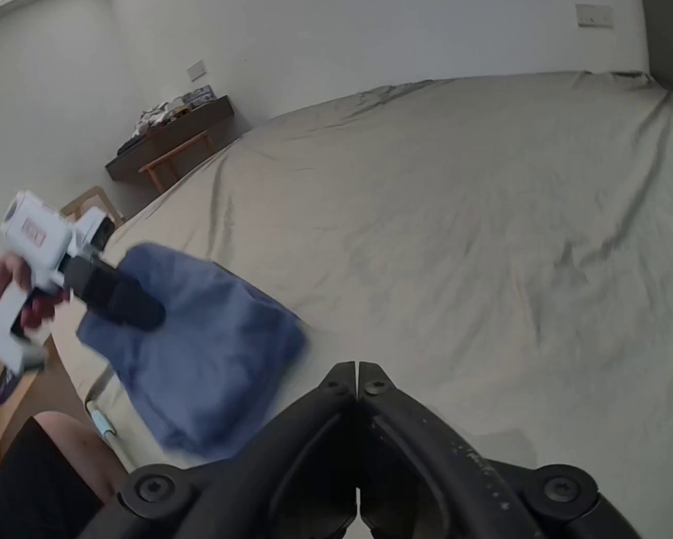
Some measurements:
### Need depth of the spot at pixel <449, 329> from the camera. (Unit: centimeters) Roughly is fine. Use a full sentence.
The range from the camera to the spot at pixel <449, 329> is 23 centimeters.

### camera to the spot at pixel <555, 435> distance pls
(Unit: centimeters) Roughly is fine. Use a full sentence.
Seen from the camera, the spot at pixel <555, 435> lies at a depth of 13 centimeters.

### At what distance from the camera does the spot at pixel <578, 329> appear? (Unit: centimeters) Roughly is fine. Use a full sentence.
The range from the camera to the spot at pixel <578, 329> is 18 centimeters.

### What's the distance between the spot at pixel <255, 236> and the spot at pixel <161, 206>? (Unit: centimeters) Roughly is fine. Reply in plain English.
Straight-line distance, the spot at pixel <255, 236> to the spot at pixel <161, 206>: 63 centimeters.

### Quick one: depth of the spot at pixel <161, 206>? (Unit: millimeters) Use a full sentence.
The range from the camera to the spot at pixel <161, 206> is 861 millimeters.

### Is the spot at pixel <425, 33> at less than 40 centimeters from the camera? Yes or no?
No.

